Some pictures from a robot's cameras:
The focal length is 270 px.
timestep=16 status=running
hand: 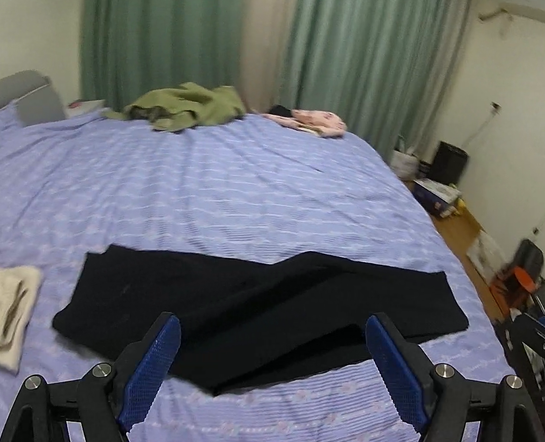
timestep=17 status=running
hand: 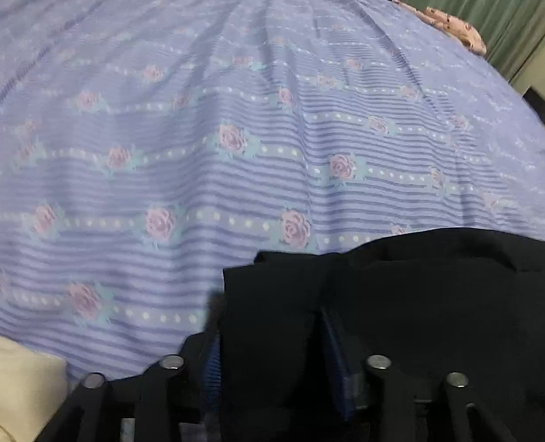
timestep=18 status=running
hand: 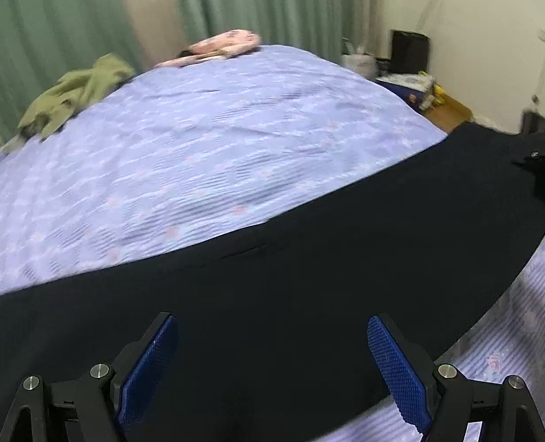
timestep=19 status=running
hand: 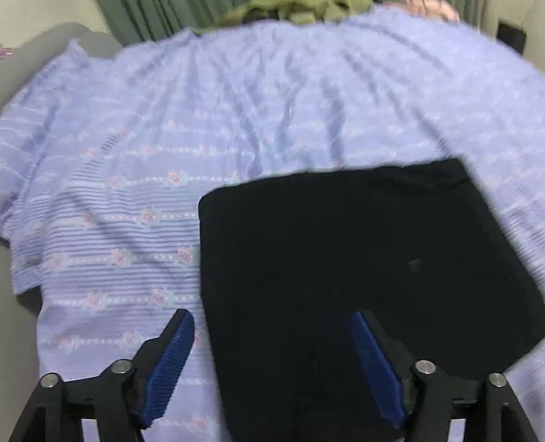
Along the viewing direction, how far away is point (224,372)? roughly 0.190 m
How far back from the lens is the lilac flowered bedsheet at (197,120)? roughly 0.421 m
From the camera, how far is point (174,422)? roughly 0.221 m
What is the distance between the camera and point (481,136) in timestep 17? roughly 0.246 m
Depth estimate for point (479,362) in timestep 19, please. roughly 0.147 m
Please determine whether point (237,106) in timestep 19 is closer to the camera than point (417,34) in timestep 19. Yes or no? yes
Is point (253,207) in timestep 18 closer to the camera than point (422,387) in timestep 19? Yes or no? no
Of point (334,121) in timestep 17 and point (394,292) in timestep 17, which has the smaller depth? point (394,292) in timestep 17
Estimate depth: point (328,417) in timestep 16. roughly 0.342 m
